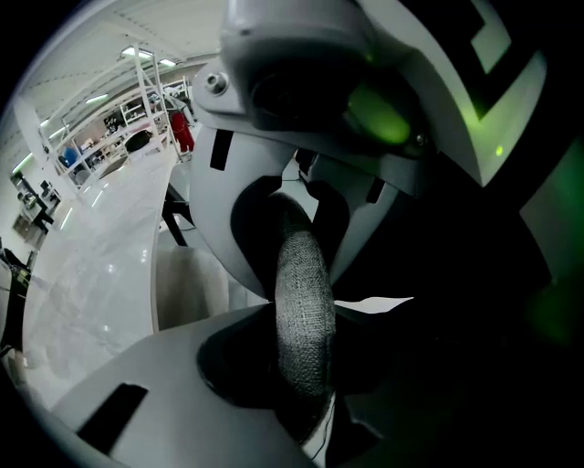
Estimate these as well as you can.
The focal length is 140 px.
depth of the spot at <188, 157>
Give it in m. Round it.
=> Its depth is about 1.9 m.
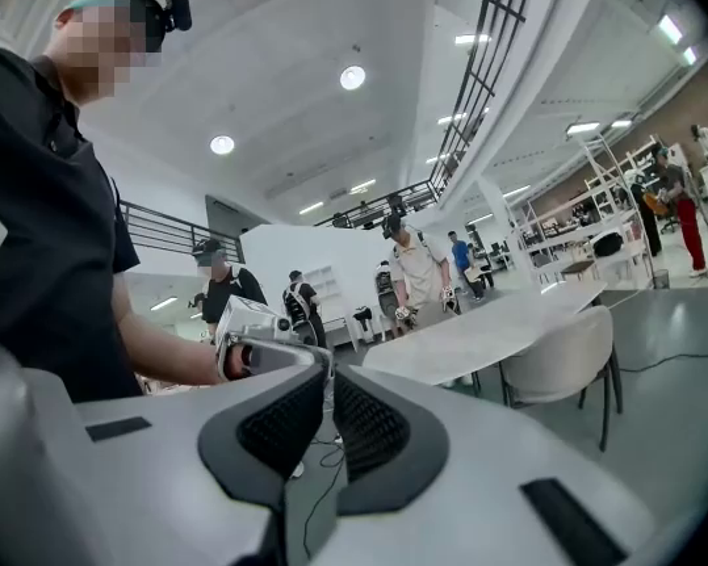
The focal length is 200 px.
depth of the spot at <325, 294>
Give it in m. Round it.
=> Its depth is about 4.5 m.
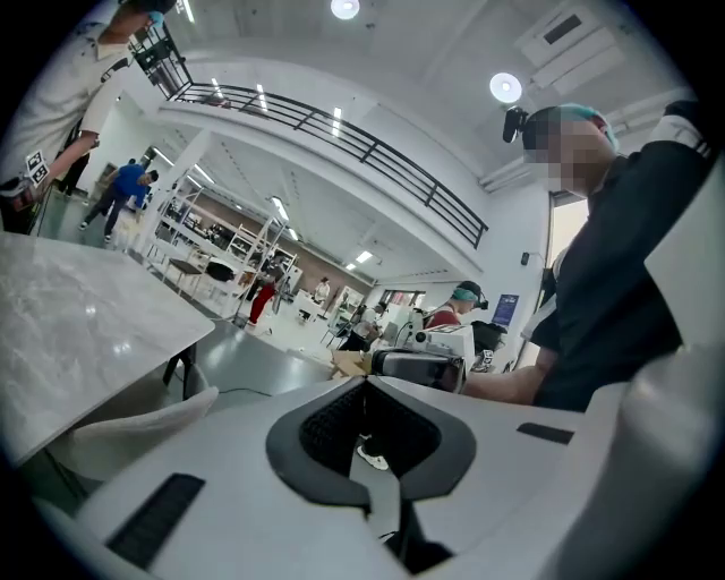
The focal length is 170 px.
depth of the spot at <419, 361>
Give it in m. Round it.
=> Its depth is about 0.2 m.
